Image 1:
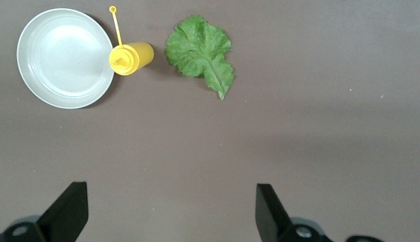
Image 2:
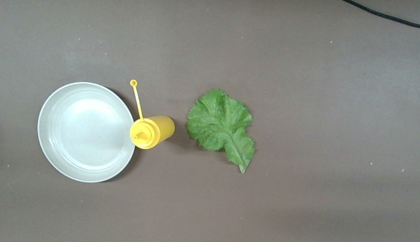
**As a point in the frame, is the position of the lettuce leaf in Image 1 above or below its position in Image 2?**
above

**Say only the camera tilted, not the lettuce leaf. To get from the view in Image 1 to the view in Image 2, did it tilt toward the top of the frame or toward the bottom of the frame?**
toward the top of the frame

